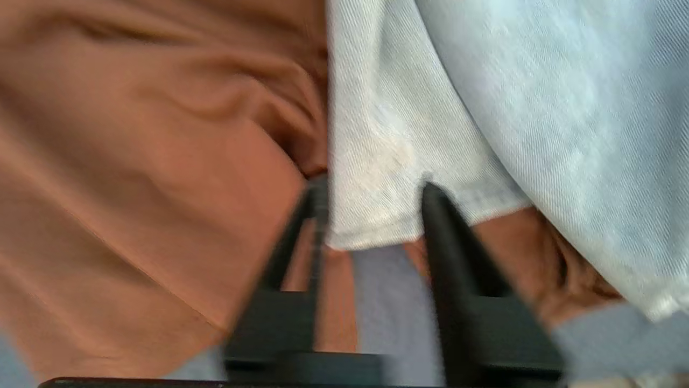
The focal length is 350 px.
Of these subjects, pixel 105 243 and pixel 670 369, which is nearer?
pixel 105 243

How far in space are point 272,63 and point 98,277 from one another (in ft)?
0.532

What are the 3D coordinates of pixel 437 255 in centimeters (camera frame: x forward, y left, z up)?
(10.0, -2.6, -1.6)

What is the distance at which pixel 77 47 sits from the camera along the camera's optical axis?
18.8cm

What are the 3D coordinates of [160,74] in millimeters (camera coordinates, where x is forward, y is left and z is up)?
(190, 102, 69)

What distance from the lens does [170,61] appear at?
0.623ft

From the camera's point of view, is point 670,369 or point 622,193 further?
point 670,369

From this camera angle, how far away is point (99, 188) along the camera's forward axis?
7.58 inches

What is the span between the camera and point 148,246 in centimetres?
19.3

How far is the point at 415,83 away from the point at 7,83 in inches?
8.93

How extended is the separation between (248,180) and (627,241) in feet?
0.741

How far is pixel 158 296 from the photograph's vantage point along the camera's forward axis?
0.216 metres

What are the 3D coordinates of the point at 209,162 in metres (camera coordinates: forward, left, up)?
(0.204, 0.080, 0.022)

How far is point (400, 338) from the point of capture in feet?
0.854

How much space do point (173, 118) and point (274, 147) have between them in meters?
0.059

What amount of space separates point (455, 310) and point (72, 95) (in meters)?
0.227

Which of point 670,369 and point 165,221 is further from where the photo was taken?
point 670,369

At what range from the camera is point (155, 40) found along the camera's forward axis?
0.636 ft

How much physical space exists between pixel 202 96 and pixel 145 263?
0.320 feet

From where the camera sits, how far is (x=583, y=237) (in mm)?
212

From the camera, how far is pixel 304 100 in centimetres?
20.7
